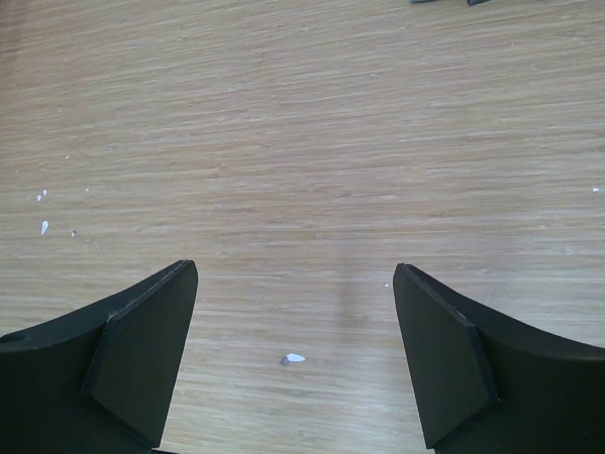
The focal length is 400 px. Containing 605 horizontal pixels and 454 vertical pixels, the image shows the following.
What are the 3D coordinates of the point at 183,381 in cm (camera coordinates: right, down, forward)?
(-11.6, 15.0, 38.1)

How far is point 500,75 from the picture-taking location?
36.0 cm

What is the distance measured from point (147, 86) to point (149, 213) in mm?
161

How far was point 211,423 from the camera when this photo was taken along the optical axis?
0.36 meters

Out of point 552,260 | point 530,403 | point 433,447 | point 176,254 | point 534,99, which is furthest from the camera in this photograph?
point 176,254

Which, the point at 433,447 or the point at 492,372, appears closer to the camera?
the point at 492,372

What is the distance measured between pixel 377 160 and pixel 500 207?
0.12 metres

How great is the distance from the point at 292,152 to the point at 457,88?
16.8cm

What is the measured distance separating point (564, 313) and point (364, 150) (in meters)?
0.21

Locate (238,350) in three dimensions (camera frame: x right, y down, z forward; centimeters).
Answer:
(-6.0, 11.7, 37.2)

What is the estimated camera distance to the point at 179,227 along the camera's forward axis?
418mm

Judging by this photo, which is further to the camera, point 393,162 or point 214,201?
point 214,201

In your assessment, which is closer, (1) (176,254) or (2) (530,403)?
(2) (530,403)

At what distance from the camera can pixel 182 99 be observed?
45.4 centimetres

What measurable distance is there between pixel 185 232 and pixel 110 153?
14.9cm

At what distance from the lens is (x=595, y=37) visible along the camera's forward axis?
0.34 m

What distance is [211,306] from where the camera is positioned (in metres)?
0.39

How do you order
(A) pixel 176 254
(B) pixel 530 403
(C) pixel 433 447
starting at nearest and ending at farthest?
(B) pixel 530 403 < (C) pixel 433 447 < (A) pixel 176 254

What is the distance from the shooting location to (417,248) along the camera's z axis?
34.8 cm

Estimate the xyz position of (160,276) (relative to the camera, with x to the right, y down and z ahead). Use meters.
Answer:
(-0.046, 0.016, 0.126)

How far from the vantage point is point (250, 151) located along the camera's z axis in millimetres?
414

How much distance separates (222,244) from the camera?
15.76 inches

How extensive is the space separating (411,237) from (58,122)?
1.512 feet
